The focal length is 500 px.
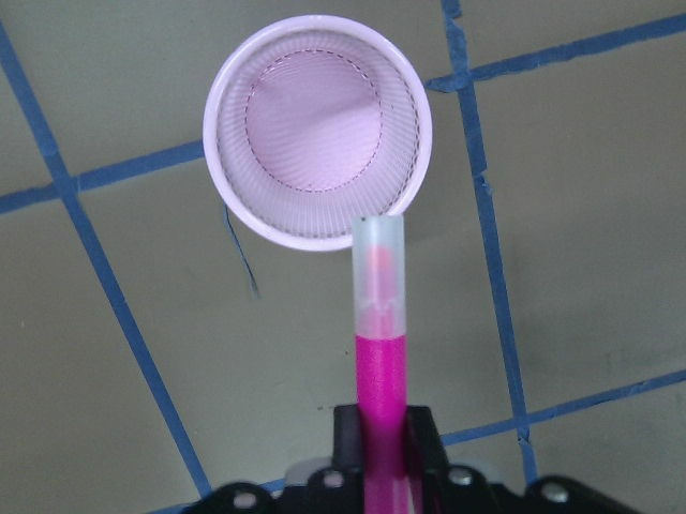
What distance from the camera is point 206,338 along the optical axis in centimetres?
32.8

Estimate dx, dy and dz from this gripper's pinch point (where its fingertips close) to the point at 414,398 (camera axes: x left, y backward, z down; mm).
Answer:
(-37, -195, 43)

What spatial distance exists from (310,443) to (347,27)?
28.4 cm

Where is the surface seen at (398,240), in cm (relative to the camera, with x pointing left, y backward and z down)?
(-1.6, -14.9, -0.5)

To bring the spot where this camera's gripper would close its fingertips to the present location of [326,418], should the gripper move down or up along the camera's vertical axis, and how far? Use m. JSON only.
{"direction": "down", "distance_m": 0.057}

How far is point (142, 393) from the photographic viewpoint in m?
0.337

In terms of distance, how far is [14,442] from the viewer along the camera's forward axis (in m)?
0.342

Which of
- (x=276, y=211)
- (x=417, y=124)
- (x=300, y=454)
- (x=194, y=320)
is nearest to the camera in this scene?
(x=417, y=124)

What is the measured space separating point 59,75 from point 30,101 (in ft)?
0.073

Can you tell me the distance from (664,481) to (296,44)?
0.433 meters

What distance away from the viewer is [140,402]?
0.340 meters

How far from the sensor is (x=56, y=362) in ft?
1.067

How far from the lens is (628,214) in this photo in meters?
0.320

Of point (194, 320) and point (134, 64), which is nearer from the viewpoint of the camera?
point (134, 64)

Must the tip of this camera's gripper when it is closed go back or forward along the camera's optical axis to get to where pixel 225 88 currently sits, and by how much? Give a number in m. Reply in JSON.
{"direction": "forward", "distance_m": 0.028}

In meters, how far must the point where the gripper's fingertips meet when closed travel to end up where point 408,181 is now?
0.102

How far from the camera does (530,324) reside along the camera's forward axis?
1.121 feet

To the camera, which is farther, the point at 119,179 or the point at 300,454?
the point at 300,454

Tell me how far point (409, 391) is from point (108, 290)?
21.1 centimetres

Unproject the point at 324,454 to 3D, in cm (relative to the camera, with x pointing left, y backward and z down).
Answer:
(1.5, -36.5, 14.5)

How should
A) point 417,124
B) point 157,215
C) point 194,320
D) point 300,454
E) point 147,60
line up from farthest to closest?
point 300,454 → point 194,320 → point 157,215 → point 147,60 → point 417,124

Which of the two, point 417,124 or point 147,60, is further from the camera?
point 147,60

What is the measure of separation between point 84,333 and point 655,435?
42.1 centimetres

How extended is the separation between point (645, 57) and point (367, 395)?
27.0 centimetres

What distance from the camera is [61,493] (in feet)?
1.179

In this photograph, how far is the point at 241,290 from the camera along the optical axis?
318 mm

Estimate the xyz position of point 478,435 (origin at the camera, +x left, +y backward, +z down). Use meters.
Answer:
(-0.099, -0.370, 0.132)
